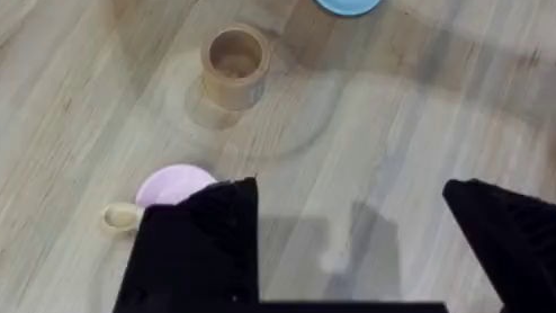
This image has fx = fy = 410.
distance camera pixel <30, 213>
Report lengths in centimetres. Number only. 34.6
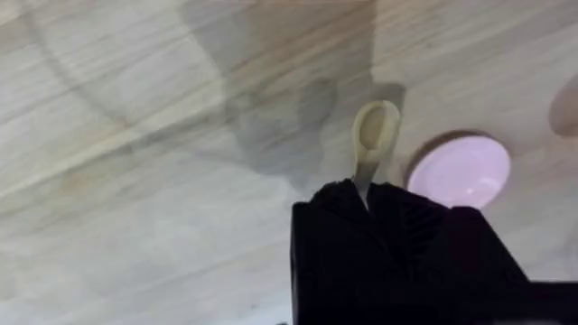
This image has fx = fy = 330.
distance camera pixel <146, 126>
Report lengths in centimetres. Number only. 22.4
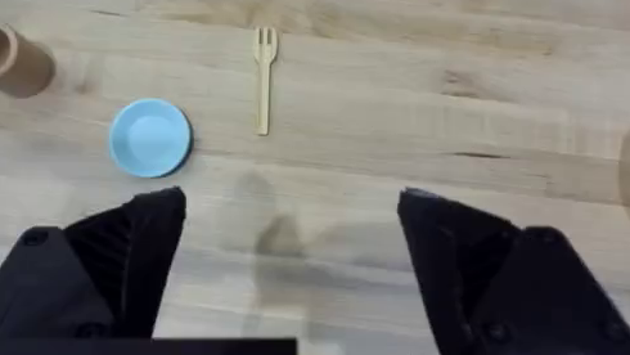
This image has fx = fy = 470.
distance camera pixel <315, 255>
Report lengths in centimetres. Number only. 45.4
